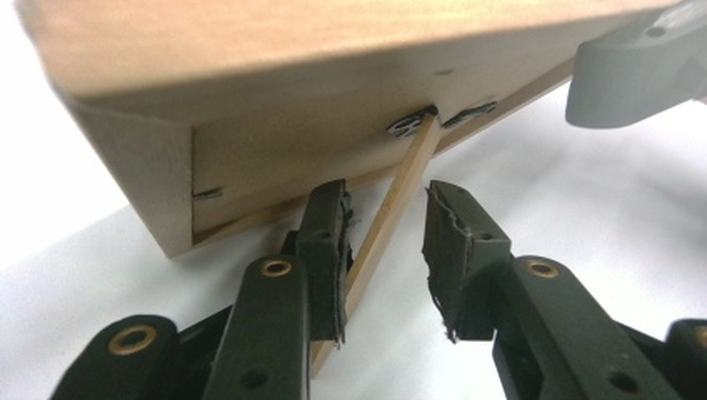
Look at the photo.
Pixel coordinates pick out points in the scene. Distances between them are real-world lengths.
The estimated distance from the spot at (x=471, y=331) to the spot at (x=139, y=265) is 112 millimetres.
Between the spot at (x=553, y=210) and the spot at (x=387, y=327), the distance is 116 millimetres.
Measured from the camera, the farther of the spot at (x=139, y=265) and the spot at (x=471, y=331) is the spot at (x=139, y=265).
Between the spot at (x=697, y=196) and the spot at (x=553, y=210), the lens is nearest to the spot at (x=553, y=210).
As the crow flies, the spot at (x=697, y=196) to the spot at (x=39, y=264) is 342 millimetres.
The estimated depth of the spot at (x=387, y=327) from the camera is 133 millimetres.
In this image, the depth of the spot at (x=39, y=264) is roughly 119 millimetres.
